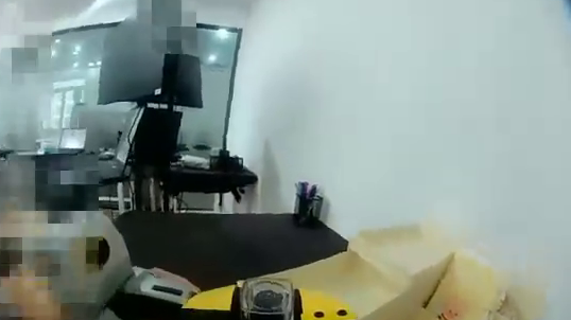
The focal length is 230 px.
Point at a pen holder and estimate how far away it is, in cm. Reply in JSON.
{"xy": [307, 207], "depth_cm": 75.1}
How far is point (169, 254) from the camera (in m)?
0.45
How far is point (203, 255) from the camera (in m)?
0.48
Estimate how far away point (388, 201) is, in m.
0.52
